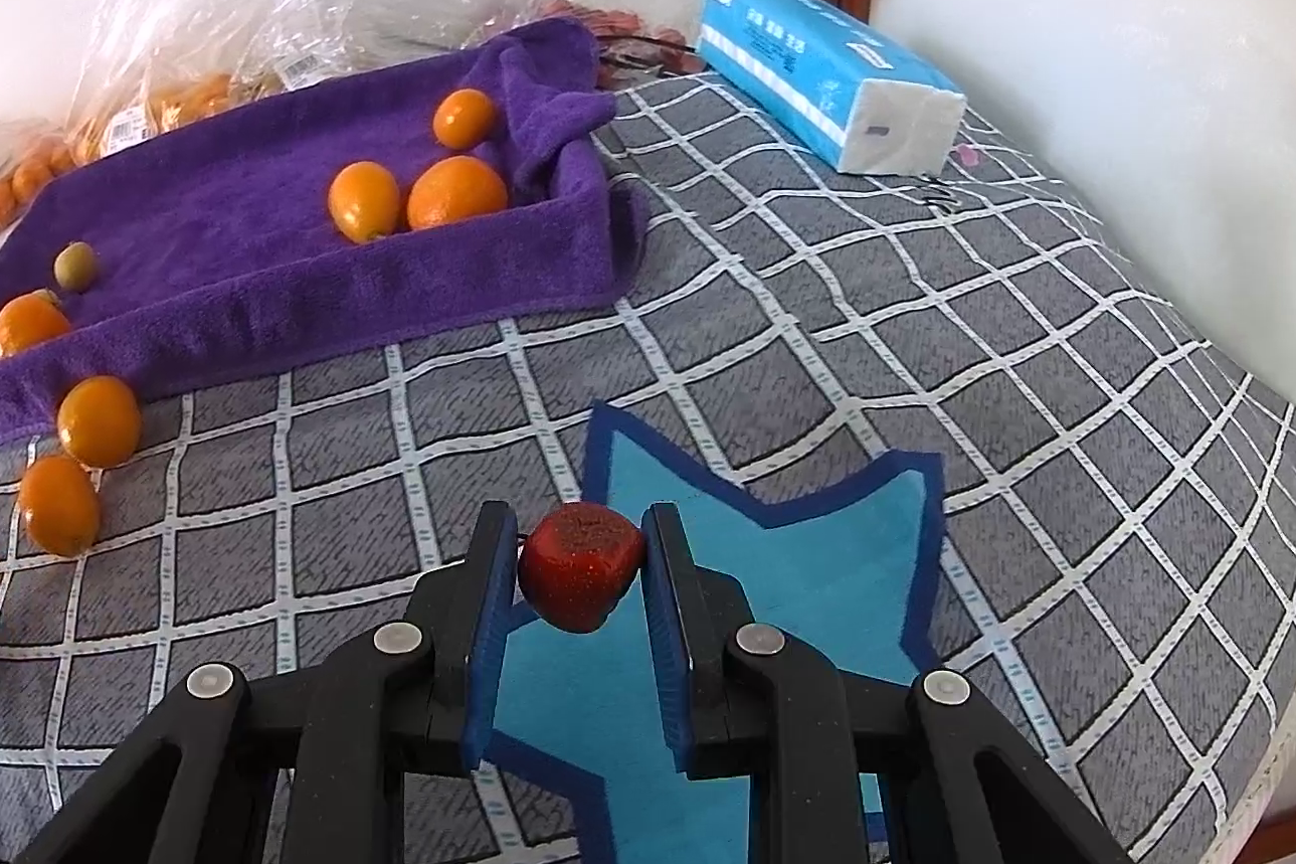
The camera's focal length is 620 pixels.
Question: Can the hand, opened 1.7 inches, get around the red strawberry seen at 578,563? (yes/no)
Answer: yes

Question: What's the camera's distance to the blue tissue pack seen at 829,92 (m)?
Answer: 0.264 metres

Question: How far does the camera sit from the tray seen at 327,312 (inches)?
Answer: 8.0 inches

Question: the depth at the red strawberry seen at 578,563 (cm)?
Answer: 10.6 centimetres

